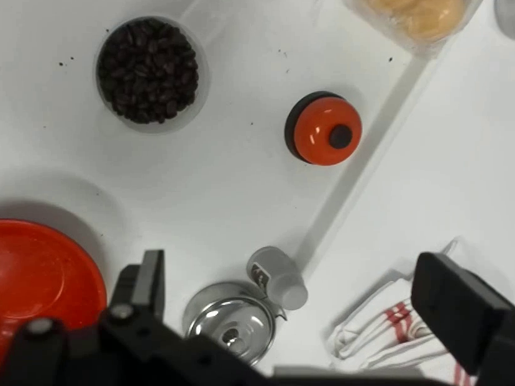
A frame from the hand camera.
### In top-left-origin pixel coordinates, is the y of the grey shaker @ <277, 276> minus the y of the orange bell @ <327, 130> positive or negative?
positive

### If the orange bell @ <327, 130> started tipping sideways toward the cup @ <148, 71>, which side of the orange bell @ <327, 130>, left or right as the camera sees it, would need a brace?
left

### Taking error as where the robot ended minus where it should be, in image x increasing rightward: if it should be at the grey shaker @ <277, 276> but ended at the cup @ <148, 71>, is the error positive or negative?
negative

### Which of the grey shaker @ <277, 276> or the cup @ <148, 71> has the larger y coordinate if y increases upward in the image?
the cup

